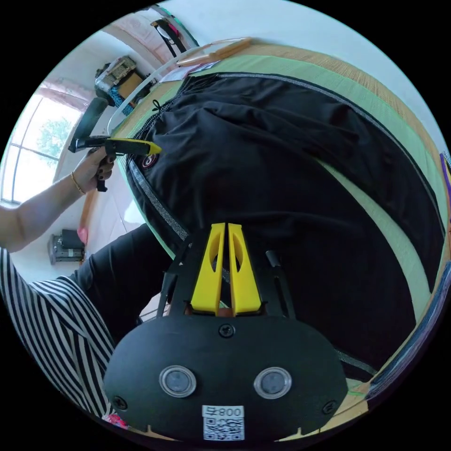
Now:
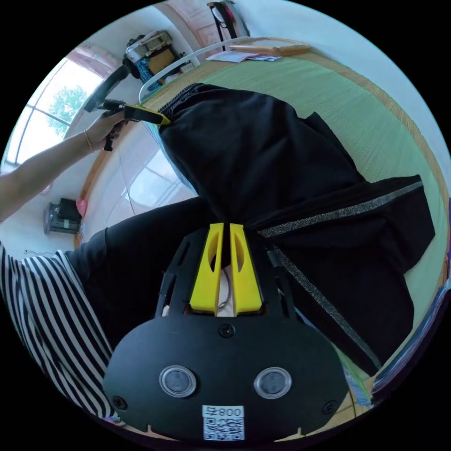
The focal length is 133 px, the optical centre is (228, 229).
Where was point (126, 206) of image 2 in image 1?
[122, 228]
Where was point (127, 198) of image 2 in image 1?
[121, 221]
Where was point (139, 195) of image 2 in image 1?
[132, 215]
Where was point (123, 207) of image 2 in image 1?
[120, 229]
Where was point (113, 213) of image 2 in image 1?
[110, 237]
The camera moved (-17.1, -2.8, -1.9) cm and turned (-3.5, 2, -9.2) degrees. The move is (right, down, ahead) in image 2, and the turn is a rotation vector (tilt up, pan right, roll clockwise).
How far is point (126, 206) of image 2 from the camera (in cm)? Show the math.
In image 1: (122, 228)
Lens distortion: too large to triangulate
Depth by eye ≈ 153.6 cm
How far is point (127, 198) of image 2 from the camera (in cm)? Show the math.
In image 1: (121, 221)
Lens distortion: too large to triangulate
Depth by eye ≈ 155.2 cm
